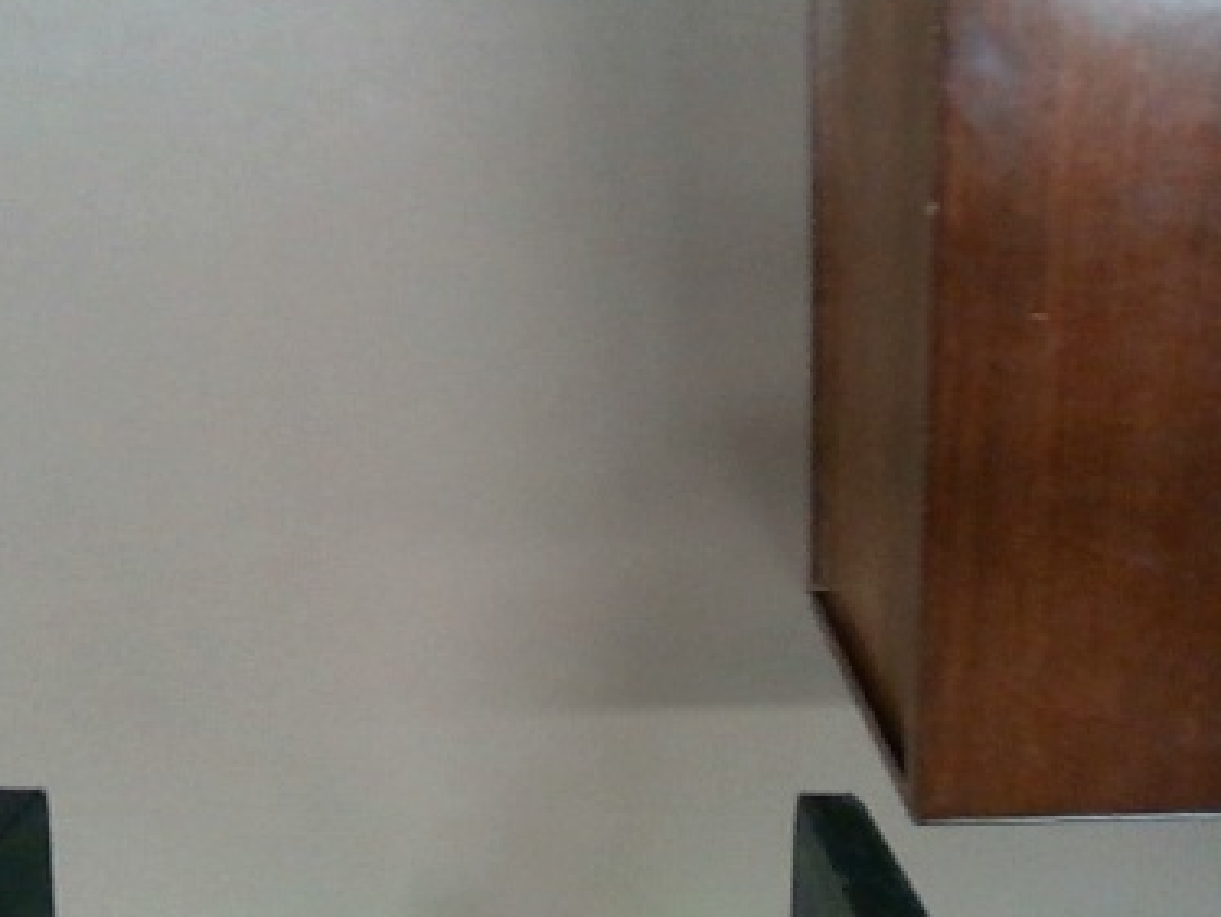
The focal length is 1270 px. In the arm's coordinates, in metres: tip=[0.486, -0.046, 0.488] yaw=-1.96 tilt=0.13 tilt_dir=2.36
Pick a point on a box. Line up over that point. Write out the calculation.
Box: at (1209, 305)
Going straight down, the gripper lands at: (525, 308)
Gap right in the image ≈ 0.235 m
Gap up in the image ≈ 0.030 m
Image right, in the arm's axes = (cos(yaw), sin(yaw)) = (cos(-1.96), sin(-1.96)) = (-0.379, -0.925)
Image up, in the arm's axes = (-sin(yaw), cos(yaw)) = (0.925, -0.379)
Move = gap right · image right + gap up · image up = 0.235 · (-0.379, -0.925) + 0.030 · (0.925, -0.379) = (-0.061, -0.229) m
Target = tip + move = (0.486, -0.046) + (-0.061, -0.229) = (0.425, -0.275) m
Distance to move = √((-0.061)² + (-0.229)²) = 0.237 m
Lined up before moving (within 0.02 m)? 0.237 ≥ 0.02, so no
